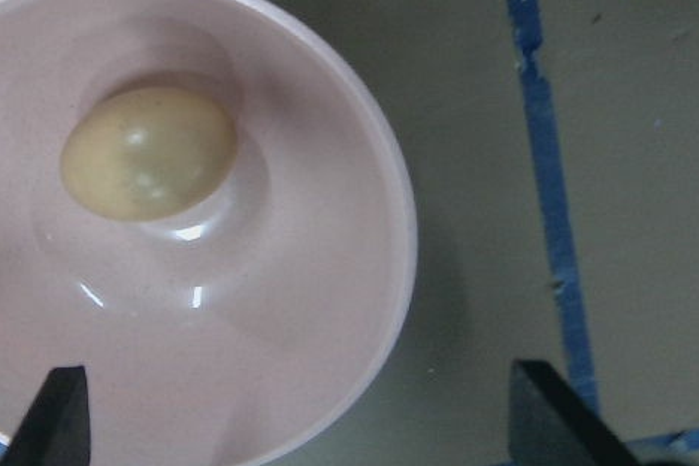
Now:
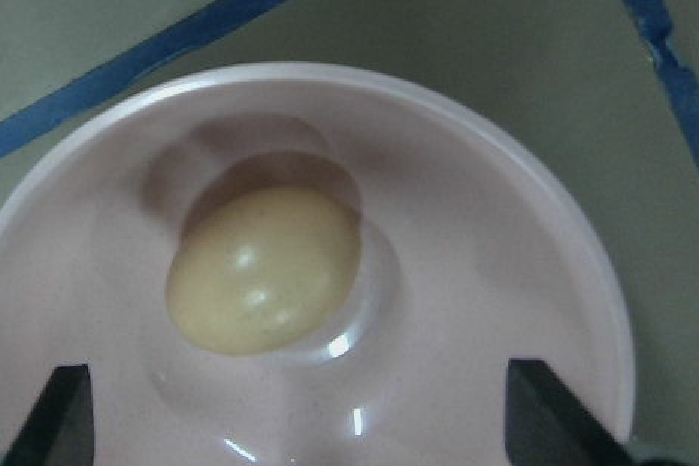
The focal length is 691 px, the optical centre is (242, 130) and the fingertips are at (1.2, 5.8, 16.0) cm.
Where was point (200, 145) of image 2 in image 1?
[122, 34]
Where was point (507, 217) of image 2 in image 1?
[357, 164]
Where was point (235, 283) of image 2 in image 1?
[120, 156]
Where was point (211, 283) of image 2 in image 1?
[100, 151]
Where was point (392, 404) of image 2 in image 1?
[231, 290]
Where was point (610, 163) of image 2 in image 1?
[464, 141]
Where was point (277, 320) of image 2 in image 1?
[149, 196]
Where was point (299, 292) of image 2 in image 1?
[173, 179]
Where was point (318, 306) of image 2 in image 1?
[187, 194]
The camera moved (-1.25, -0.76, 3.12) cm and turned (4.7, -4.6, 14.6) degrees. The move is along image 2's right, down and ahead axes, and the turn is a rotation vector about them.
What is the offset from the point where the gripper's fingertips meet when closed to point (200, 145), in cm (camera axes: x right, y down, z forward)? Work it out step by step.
In image 1: (122, 34)
Lens distortion: small
Without the rotation = (122, 34) rotated by (-4.7, 4.6, -14.6) degrees = (166, 117)
Disparity in x = 166 - 200 = -34 px
Pixels from centre = 166 - 242 = -76 px
Depth = (focal length * move right - pixels from centre * move ahead) / disparity = (691 * (-1.25) - (-76) * 3.12) / (-34) = (-863.75 - (-237.12)) / (-34) = -626.63 / (-34) = 18.4 cm
Right of the camera = (x - centre x) * depth / focal length = (200 - 242) * 18.4 / 691 = -1.1 cm
Down from the camera = (y - centre y) * depth / focal length = (145 - 130) * 18.4 / 691 = 0.4 cm
Offset = (right, down, depth) - fingertips = (-1.1, 0.4, 18.4) - (1.2, 5.8, 16.0) = (-2.3, -5.4, 2.4) cm
Between the fingers? no
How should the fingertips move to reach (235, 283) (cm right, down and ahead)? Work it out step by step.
In image 1: (120, 156)
Lens distortion: small
Without the rotation = (120, 156) rotated by (-4.7, 4.6, -14.6) degrees = (193, 235)
Disparity in y = 235 - 283 = -48 px
Pixels from centre = 235 - 130 = 105 px
Depth = (focal length * move down - pixels from centre * move ahead) / disparity = (691 * (-0.76) - 105 * 3.12) / (-48) = (-525.16 - 327.6) / (-48) = -852.76 / (-48) = 17.8 cm
Right of the camera = (x - centre x) * depth / focal length = (235 - 242) * 17.8 / 691 = -0.2 cm
Down from the camera = (y - centre y) * depth / focal length = (283 - 130) * 17.8 / 691 = 3.9 cm
Offset = (right, down, depth) - fingertips = (-0.2, 3.9, 17.8) - (1.2, 5.8, 16.0) = (-1.4, -1.9, 1.8) cm
Between the fingers? no
